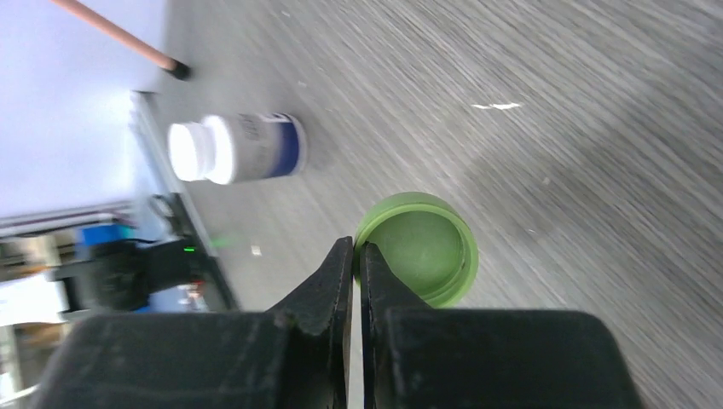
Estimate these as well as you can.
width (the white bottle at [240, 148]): 46 mm
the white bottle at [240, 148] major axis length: 97 mm
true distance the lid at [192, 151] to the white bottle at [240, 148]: 30 mm
